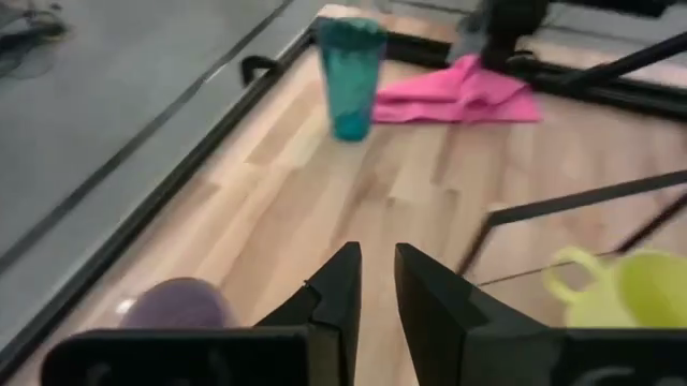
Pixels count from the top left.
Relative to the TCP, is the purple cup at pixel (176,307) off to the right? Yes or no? no
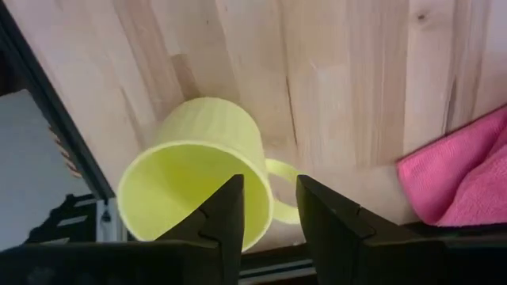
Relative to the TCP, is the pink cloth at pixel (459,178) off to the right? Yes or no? yes
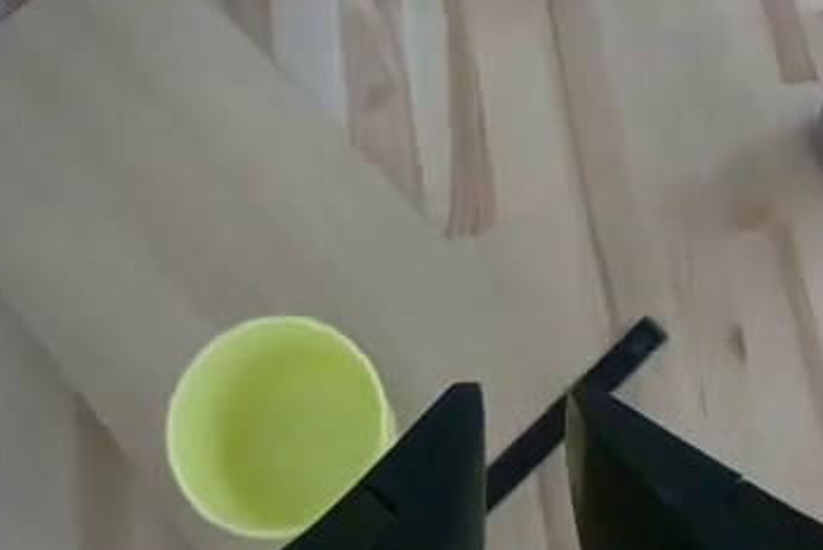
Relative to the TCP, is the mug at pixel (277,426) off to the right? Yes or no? no
